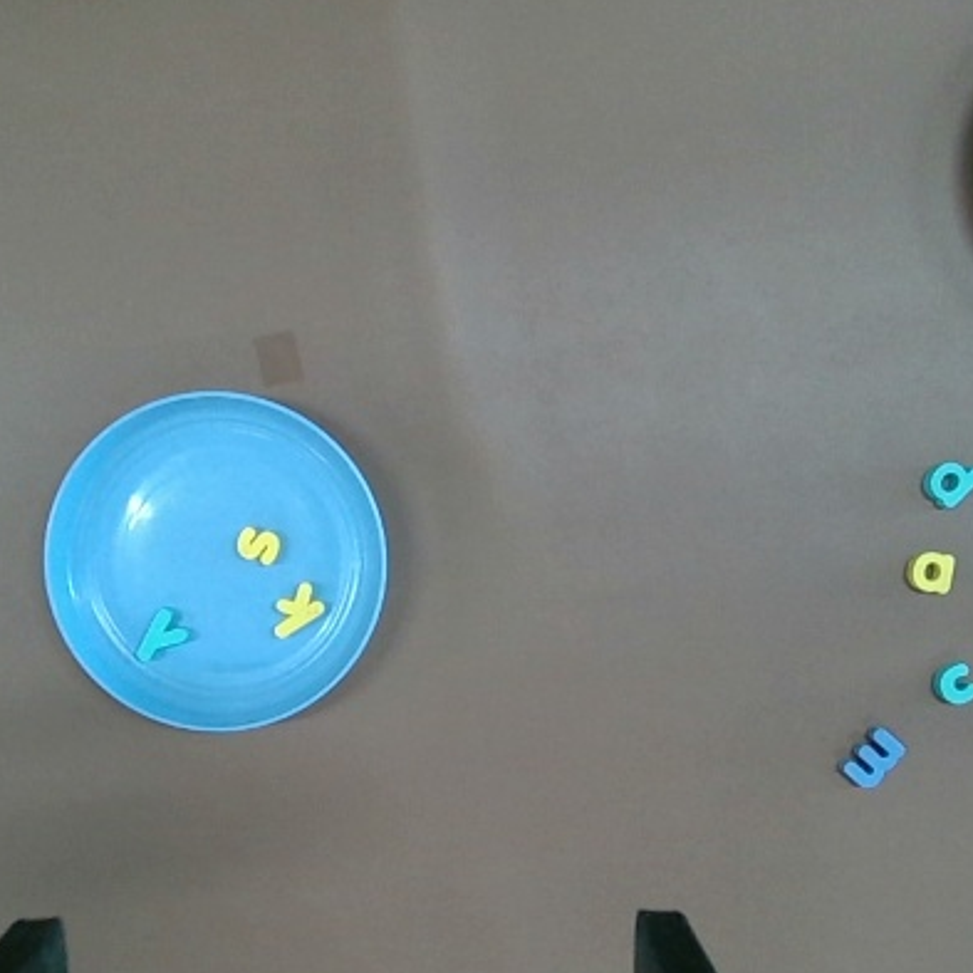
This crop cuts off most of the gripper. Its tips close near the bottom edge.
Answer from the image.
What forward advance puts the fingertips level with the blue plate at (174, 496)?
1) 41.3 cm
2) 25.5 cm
1
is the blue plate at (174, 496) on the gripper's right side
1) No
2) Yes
1
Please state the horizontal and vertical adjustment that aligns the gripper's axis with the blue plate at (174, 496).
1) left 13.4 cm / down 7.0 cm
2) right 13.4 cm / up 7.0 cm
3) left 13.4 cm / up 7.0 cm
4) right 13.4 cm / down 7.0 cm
3
